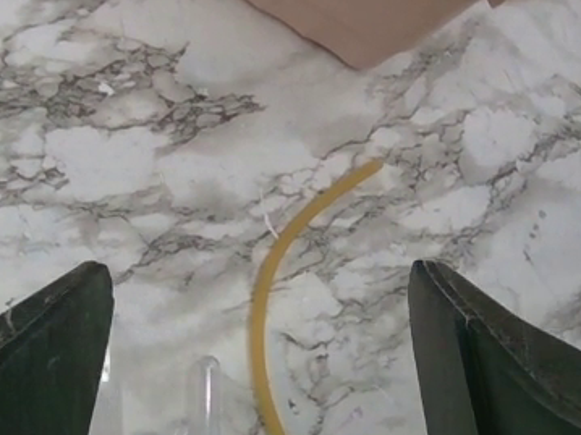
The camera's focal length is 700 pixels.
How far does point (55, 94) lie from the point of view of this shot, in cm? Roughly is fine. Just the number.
37
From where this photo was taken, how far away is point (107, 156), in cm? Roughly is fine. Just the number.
37
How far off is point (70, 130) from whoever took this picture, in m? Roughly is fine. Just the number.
0.37
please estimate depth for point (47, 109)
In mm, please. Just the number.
363
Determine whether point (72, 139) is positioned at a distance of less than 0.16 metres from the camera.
No
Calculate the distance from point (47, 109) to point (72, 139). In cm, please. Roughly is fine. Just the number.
2
